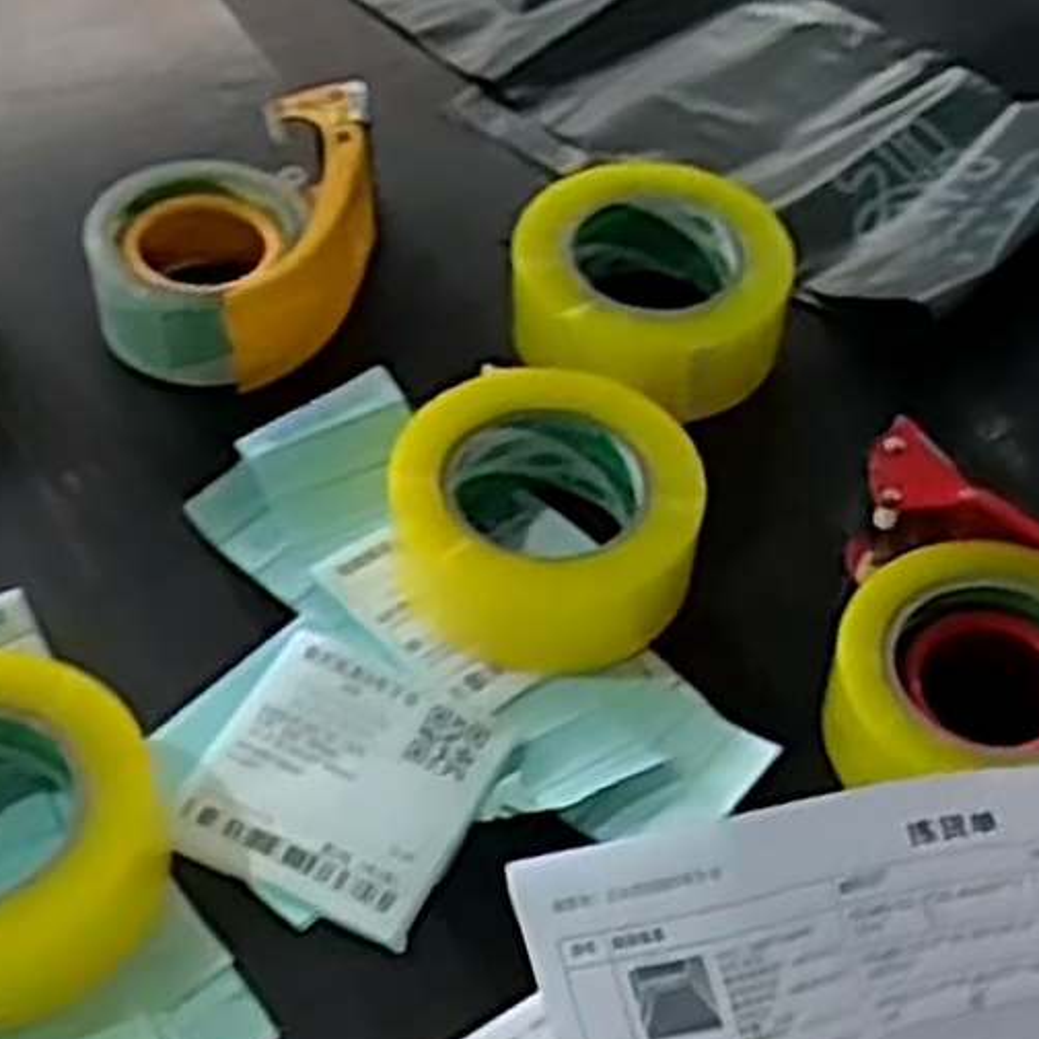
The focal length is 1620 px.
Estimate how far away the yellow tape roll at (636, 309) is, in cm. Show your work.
Opposite edges: (509, 285), (795, 285)
True size ≈ 13.9 cm
Size in pixels = 795 − 509 = 286 px
Depth = focal length × true size / size in pixels = 1620 × 13.9 / 286 = 78.7 cm
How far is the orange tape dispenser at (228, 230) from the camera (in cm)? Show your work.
Opposite edges: (272, 102), (272, 384)
True size ≈ 13.7 cm
Size in pixels = 384 − 102 = 282 px
Depth = focal length × true size / size in pixels = 1620 × 13.7 / 282 = 78.7 cm
